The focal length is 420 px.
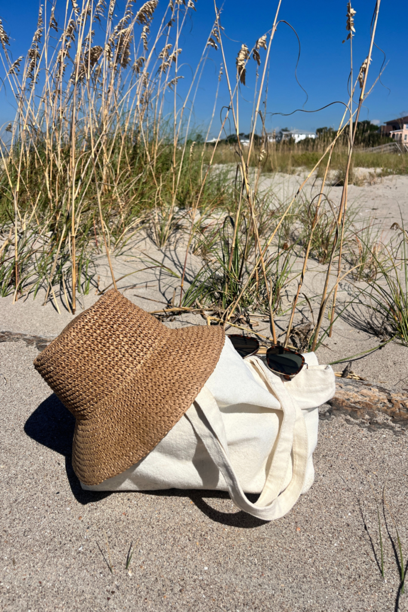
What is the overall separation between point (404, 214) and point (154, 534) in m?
4.70

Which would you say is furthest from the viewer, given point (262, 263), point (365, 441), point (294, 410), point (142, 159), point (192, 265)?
point (142, 159)

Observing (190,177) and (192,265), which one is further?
(190,177)

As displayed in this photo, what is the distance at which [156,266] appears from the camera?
8.46 feet

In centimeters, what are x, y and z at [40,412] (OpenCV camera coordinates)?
(-58, 38, 147)

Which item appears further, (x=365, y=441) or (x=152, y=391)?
(x=365, y=441)

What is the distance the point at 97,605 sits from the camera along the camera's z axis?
0.93 meters

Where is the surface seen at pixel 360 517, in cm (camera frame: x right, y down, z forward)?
(44, 60, 117)

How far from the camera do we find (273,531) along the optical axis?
1.13m

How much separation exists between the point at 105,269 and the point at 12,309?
0.70 metres

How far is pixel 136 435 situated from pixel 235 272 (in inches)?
56.5

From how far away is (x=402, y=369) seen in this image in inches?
73.4

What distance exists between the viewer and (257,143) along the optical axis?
528 cm

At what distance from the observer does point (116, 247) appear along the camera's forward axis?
115 inches

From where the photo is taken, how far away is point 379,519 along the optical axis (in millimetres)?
1163

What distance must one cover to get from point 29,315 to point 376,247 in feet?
7.89

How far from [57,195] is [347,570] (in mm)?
2420

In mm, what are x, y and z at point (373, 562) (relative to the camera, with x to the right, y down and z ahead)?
(425, 643, 1043)

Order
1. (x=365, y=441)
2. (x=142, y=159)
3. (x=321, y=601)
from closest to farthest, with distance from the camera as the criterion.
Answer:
(x=321, y=601)
(x=365, y=441)
(x=142, y=159)

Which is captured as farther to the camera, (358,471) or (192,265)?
(192,265)

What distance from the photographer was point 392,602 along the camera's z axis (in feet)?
3.11

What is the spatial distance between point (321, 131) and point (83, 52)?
973 cm

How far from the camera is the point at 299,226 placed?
4.02 metres
